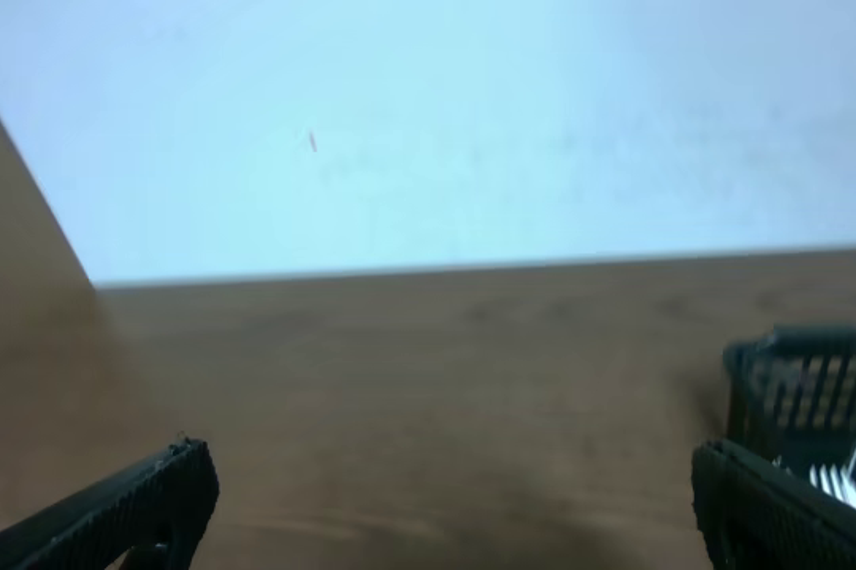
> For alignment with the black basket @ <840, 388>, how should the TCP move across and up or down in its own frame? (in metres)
0.266 m to the right; 0.141 m down
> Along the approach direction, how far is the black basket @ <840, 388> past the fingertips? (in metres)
0.209 m
